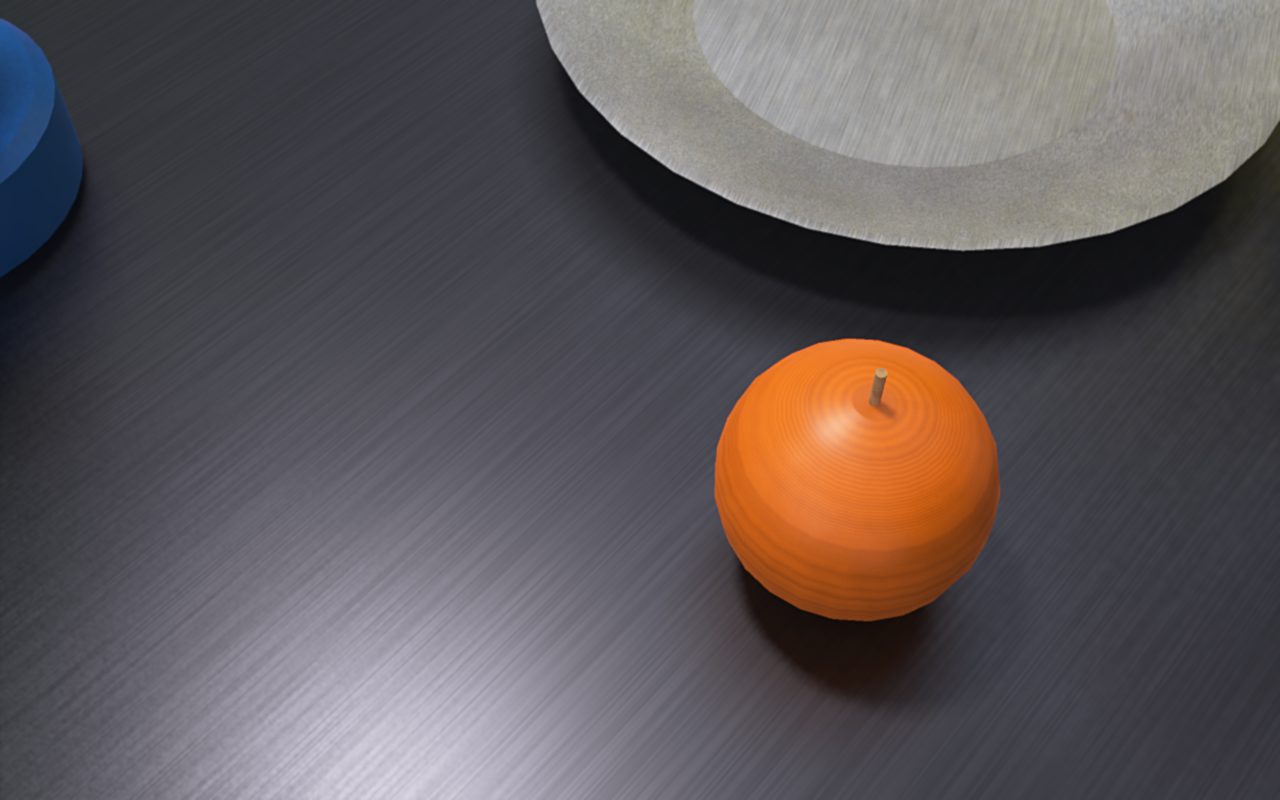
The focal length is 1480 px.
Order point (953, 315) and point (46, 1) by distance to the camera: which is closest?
Of point (953, 315) and point (46, 1), nearest the camera position is point (953, 315).

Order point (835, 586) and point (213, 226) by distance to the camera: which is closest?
Of point (835, 586) and point (213, 226), nearest the camera position is point (835, 586).

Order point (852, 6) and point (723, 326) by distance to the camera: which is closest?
Of point (852, 6) and point (723, 326), nearest the camera position is point (723, 326).

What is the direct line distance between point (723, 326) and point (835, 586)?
Measured point to point, point (723, 326) and point (835, 586) are 10.7 centimeters apart.

